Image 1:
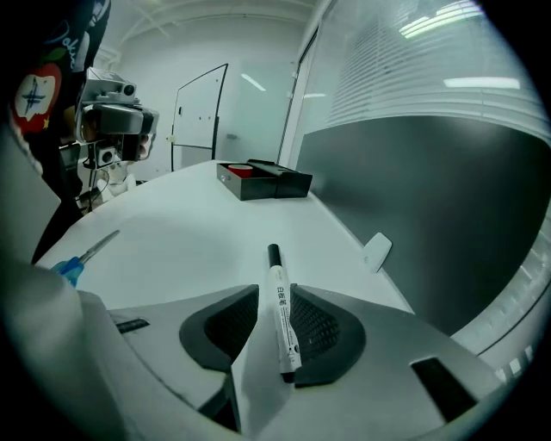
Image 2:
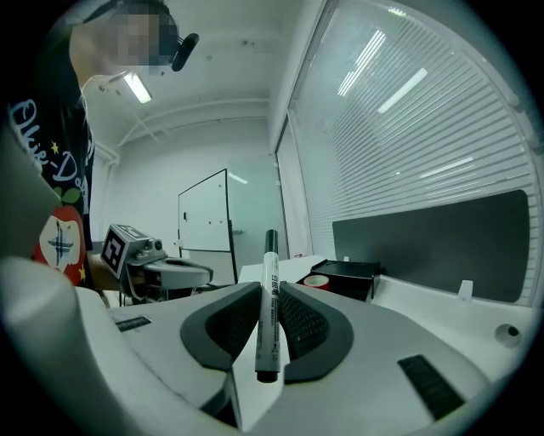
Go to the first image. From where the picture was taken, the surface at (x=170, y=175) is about 41.2 centimeters away.
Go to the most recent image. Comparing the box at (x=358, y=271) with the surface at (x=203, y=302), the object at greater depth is the box at (x=358, y=271).
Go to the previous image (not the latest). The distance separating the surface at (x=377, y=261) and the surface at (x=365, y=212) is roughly 9.4 centimeters.
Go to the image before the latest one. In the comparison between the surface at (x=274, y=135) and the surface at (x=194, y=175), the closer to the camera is the surface at (x=194, y=175).
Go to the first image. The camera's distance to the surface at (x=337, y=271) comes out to 16.7 centimeters.
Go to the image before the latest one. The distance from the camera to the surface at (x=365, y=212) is 21.6 centimeters.
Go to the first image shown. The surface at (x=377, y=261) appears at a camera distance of 16.5 centimeters.
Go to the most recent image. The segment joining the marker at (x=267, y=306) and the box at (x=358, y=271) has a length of 43.0 centimeters.
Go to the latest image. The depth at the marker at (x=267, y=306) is 9.9 centimeters.
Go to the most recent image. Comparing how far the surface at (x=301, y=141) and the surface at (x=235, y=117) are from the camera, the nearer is the surface at (x=301, y=141).
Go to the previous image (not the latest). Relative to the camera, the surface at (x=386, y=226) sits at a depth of 16.7 centimeters.
